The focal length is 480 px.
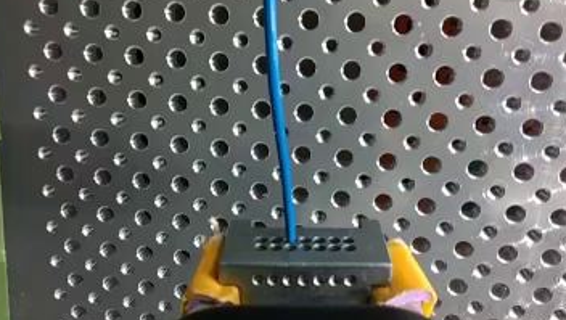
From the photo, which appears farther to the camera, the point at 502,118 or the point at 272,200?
the point at 272,200

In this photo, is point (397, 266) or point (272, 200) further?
point (272, 200)

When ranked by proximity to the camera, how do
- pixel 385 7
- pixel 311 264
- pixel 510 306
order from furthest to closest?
1. pixel 510 306
2. pixel 385 7
3. pixel 311 264

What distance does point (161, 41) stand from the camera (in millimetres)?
226

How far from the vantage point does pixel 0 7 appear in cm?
23.4

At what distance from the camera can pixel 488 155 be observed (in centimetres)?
21.6

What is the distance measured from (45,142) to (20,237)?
0.058 metres

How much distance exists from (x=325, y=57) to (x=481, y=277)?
13.0 centimetres

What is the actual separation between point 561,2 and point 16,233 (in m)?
0.284

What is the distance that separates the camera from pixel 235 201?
24.0cm

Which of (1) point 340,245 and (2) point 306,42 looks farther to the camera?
(2) point 306,42

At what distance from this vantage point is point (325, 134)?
0.229 m

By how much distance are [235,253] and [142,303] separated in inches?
6.67

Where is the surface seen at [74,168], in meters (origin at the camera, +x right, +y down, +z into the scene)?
(-0.105, 0.004, 0.249)

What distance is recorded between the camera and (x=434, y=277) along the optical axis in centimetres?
23.4

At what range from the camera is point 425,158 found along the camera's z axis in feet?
0.724

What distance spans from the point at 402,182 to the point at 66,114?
0.167 m

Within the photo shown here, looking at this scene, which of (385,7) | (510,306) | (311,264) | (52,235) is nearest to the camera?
(311,264)

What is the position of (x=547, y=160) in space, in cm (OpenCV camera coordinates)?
(11.7, 0.0, 21.3)

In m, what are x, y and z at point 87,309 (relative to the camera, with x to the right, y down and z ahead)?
(-0.109, 0.083, 0.270)

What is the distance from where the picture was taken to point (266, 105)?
231 millimetres

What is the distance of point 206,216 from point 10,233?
110mm

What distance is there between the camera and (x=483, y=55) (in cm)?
20.6
